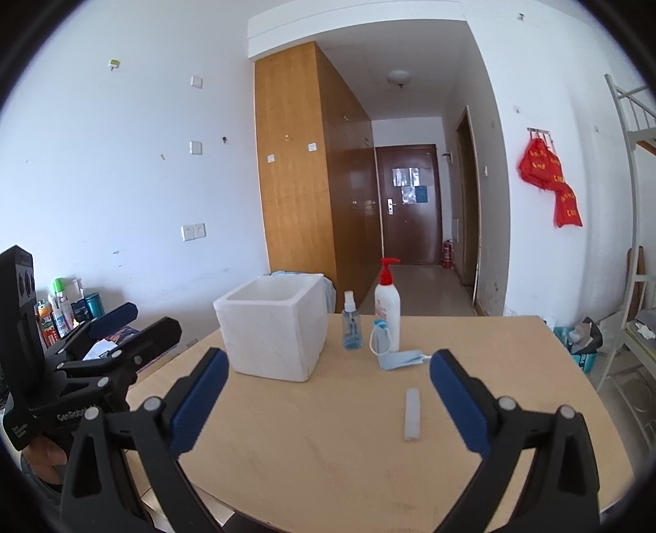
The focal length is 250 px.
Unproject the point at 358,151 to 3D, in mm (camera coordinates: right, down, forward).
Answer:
(340, -1485, 2650)

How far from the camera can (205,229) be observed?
1.390 metres

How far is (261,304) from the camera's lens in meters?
0.406

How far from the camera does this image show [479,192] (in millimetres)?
1960

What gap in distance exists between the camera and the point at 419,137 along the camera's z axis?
3.478m

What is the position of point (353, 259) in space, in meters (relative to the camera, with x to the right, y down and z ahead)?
(0.230, -0.183, 2.373)

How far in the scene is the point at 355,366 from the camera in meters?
0.476

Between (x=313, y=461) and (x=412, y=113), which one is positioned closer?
(x=313, y=461)

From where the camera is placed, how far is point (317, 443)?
11.69 inches

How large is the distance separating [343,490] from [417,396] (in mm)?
196

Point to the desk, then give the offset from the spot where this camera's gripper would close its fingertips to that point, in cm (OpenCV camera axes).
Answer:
(328, 472), offset (-0.1, 20.6, 11.9)

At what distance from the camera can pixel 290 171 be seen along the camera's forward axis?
178.9cm

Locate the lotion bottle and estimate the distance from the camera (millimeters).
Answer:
(388, 306), 472 millimeters

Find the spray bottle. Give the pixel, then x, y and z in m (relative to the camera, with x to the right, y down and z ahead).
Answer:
(351, 328), at (0.049, 0.105, 0.527)

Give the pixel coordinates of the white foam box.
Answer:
[273,328]

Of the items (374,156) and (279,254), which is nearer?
(279,254)

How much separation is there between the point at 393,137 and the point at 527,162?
9.964 feet

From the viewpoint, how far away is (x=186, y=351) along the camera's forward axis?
0.563m

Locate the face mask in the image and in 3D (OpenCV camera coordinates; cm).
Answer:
(400,359), at (13.8, 15.5, 45.6)

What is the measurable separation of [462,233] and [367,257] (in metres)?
1.295

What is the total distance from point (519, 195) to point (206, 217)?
78.91 inches

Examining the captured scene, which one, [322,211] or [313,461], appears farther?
[322,211]
